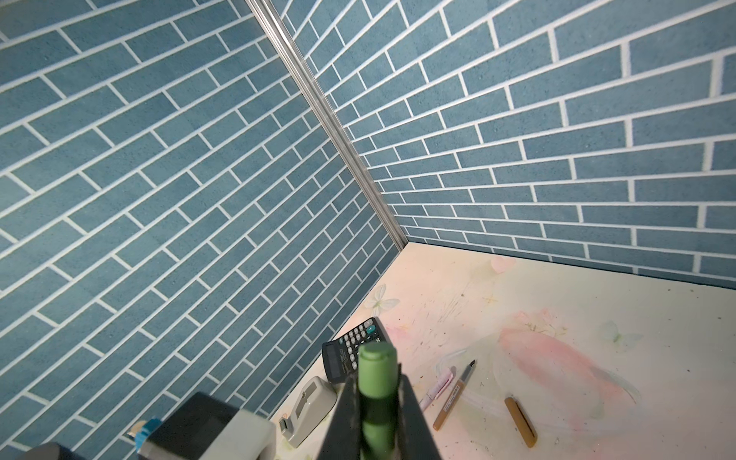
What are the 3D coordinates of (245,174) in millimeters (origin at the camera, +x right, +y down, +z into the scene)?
(-277, -116, 600)

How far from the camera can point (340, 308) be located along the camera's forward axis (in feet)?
2.520

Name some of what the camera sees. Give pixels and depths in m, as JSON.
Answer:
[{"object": "gold cap", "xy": [520, 421], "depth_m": 0.344}]

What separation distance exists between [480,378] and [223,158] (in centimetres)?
64.4

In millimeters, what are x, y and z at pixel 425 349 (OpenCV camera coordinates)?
(118, 229, 517)

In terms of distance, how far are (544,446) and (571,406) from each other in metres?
0.063

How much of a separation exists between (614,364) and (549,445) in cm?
13.9

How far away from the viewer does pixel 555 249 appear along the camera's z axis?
0.496 metres

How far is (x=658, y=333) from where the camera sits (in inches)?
13.37

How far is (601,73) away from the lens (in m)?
0.300

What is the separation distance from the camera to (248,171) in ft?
1.981

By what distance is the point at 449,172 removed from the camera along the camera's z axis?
1.816 feet

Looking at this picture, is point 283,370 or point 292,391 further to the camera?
point 283,370

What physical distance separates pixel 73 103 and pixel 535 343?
2.766ft

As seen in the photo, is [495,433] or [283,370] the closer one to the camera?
[495,433]

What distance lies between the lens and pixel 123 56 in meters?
0.479

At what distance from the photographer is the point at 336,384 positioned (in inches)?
22.00

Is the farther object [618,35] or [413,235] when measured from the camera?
[413,235]
